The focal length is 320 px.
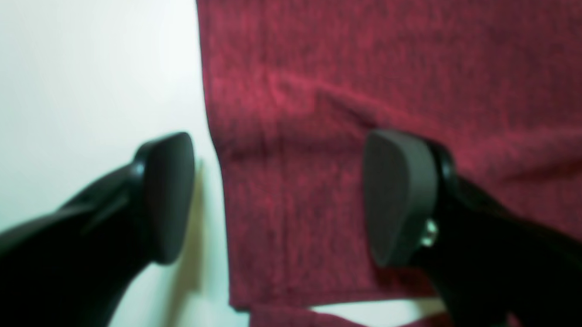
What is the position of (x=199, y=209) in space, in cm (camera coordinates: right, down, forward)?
(-3.3, 1.7, 11.4)

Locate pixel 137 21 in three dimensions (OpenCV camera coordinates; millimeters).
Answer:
(-56, -52, 116)

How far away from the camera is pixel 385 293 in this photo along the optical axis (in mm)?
111

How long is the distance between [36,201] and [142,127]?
0.05m

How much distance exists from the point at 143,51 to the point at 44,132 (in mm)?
48

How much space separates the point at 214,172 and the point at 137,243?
4.2 centimetres

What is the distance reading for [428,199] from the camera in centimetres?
7.4

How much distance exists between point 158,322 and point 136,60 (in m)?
0.10

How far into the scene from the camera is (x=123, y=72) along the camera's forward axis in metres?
0.12

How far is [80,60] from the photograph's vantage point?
115 mm

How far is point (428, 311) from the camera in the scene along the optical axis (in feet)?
0.36

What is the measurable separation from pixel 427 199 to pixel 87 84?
0.392ft

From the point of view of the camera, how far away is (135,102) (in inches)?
4.49

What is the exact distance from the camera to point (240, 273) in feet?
0.37

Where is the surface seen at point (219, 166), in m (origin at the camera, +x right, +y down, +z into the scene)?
(-0.026, 0.001, 0.115)

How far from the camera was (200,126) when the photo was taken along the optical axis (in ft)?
0.37

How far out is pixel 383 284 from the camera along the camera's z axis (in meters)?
0.11
